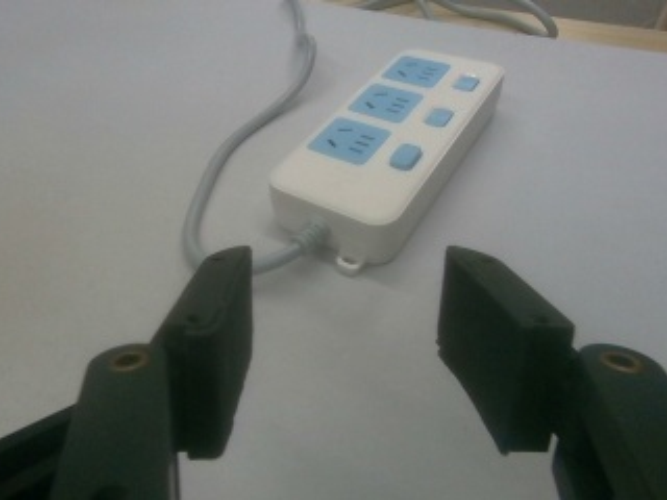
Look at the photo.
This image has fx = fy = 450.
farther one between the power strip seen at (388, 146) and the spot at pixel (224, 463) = the power strip seen at (388, 146)
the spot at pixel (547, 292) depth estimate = 0.208 meters
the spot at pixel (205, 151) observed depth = 0.291 meters
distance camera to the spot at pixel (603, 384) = 0.064 meters
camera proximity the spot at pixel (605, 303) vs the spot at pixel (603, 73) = the spot at pixel (605, 303)
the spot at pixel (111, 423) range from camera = 0.054 meters
